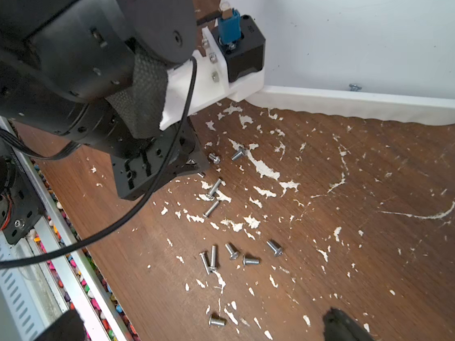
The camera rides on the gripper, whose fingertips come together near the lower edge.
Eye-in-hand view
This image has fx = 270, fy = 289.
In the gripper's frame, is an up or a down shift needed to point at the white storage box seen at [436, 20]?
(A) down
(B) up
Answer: B
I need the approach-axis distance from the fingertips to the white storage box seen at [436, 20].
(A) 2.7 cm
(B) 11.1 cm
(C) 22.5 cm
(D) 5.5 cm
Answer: C
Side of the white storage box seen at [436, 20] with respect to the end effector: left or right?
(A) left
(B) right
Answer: B
